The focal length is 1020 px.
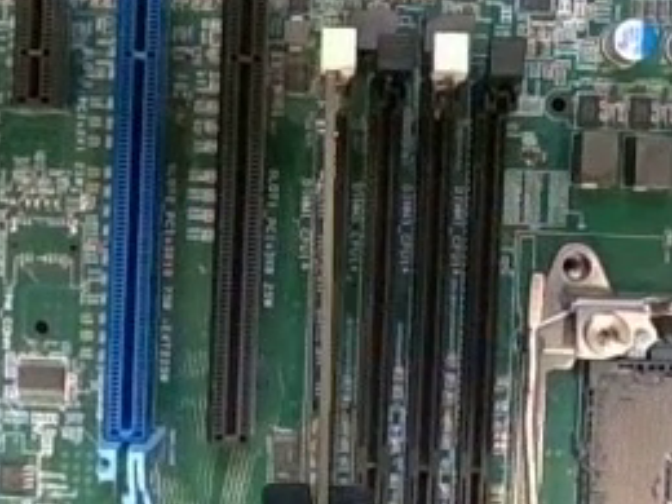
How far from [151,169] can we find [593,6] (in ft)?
0.308

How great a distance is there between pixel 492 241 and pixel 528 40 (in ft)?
0.135

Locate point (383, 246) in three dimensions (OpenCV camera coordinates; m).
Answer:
(0.009, -0.001, 0.206)

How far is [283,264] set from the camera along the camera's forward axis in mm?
207

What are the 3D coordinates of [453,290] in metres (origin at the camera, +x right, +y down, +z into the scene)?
(0.023, 0.008, 0.207)

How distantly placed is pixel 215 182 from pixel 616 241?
8.1 cm

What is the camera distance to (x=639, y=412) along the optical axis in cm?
21.1

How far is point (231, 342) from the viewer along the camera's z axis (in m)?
0.200

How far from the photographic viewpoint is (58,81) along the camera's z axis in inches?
7.65

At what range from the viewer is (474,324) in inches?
8.17

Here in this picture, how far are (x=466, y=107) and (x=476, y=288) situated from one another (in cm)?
3.6

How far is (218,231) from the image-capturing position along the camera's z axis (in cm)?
19.9

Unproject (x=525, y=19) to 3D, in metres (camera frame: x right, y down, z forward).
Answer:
(0.038, -0.047, 0.206)

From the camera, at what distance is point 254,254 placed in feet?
0.651

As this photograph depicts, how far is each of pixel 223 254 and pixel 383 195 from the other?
1.35 inches

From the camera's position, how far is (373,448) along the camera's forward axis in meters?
0.208

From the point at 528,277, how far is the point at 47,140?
0.332ft

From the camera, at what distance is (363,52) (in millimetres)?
203
